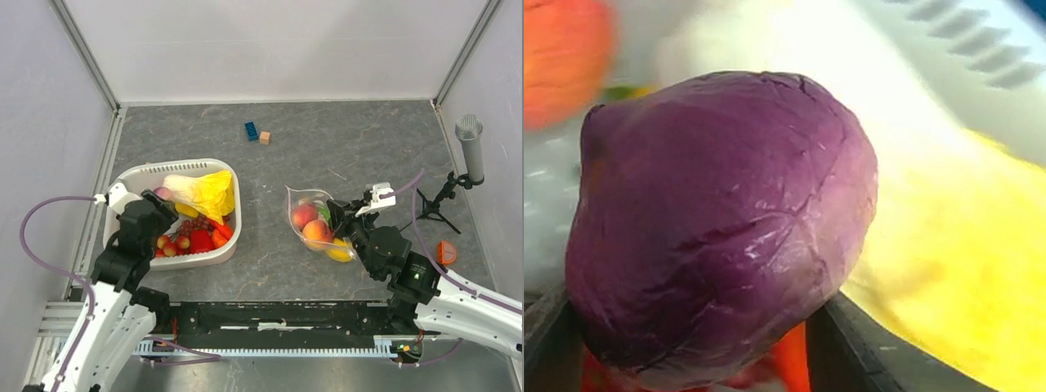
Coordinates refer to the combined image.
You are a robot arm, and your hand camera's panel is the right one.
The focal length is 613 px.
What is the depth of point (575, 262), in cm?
12.1
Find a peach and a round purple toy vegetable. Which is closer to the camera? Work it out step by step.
Peach: pixel (535, 43), depth ≈ 23.6 cm
Round purple toy vegetable: pixel (717, 218), depth ≈ 10.3 cm
Depths: 10.3 < 23.6
Closer to the camera: round purple toy vegetable
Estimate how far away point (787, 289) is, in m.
0.11
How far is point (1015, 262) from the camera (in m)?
0.19
